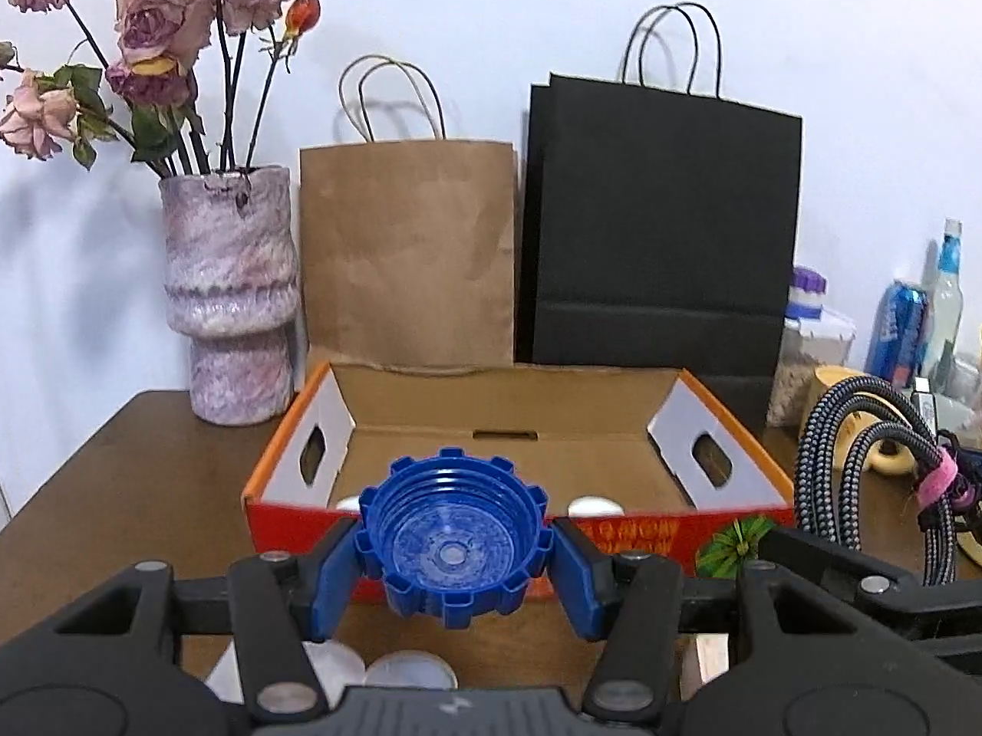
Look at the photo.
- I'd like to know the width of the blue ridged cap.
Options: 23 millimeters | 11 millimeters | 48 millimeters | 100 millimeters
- 48 millimeters
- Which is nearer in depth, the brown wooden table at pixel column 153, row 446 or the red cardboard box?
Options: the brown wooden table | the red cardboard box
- the red cardboard box
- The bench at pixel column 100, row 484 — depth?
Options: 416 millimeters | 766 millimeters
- 416 millimeters
